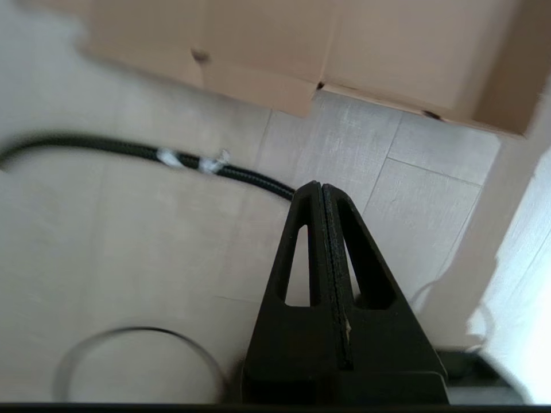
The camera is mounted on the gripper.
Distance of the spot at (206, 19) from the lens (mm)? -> I'd say 475 mm.
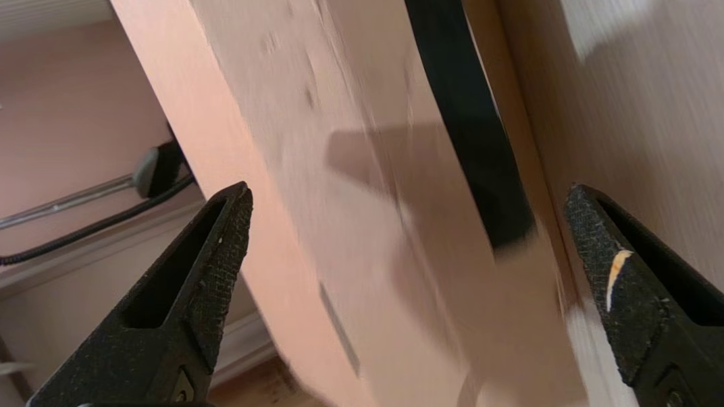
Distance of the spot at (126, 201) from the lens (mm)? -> I'd say 1337 mm.
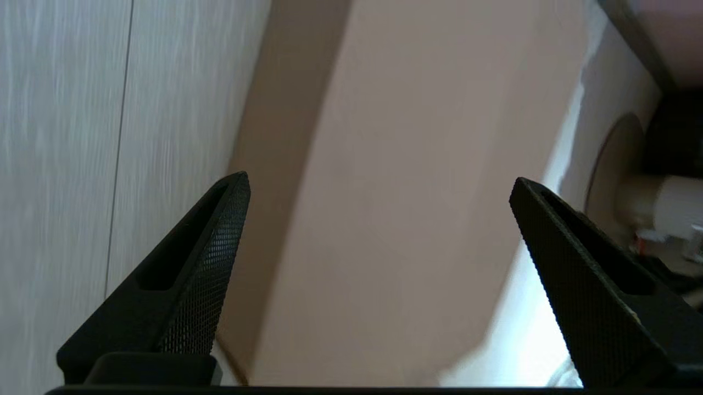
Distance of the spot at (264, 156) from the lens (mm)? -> I'd say 257 mm.
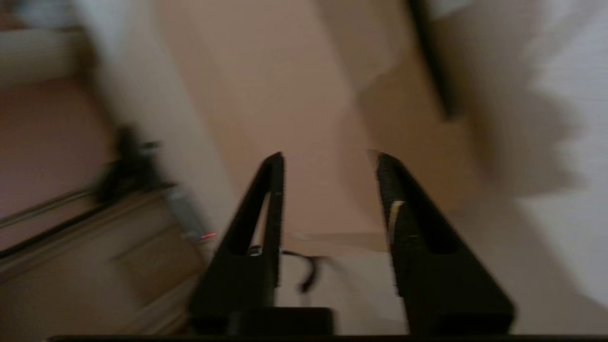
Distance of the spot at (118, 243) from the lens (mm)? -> I'd say 1220 mm.
